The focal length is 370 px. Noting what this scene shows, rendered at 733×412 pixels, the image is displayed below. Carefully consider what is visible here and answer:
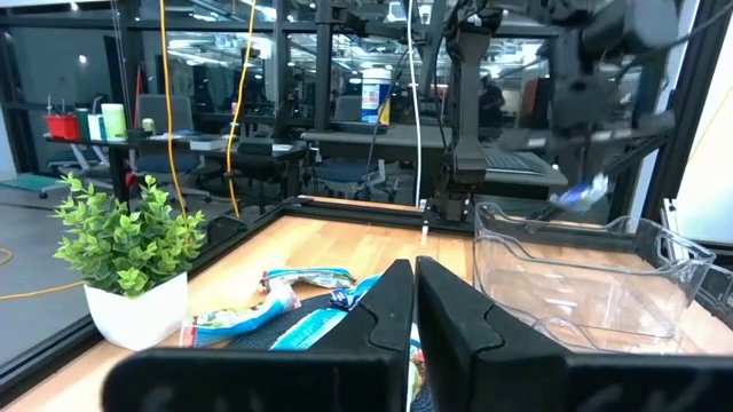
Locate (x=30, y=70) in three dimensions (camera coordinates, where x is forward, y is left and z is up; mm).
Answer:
(3542, 3275, 1346)

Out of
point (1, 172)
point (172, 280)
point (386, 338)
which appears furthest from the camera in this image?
point (1, 172)

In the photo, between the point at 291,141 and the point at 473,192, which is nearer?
the point at 473,192

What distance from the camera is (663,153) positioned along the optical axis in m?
0.629

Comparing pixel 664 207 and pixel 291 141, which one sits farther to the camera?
pixel 291 141

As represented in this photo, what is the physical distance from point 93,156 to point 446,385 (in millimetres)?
4391

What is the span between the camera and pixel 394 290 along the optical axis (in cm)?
8.1

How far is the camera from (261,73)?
3.467m

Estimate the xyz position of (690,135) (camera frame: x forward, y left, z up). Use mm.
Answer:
(602, -525, 122)

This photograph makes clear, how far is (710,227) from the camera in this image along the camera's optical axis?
0.694 meters

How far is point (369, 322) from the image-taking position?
0.066m

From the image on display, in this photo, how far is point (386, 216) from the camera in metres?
0.801

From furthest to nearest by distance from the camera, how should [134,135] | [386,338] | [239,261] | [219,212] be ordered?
1. [219,212]
2. [134,135]
3. [239,261]
4. [386,338]

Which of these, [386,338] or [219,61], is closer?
[386,338]

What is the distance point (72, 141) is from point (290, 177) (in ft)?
4.046

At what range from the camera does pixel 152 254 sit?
13.32 inches

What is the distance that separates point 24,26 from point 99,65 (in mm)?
785

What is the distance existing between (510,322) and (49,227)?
3796 millimetres

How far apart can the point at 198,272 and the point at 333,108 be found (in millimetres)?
796

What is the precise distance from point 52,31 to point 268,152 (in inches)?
123.68

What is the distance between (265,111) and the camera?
3530mm

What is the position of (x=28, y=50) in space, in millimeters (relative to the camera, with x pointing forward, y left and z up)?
(3502, 3256, 1514)

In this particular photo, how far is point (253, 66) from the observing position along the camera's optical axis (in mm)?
3456
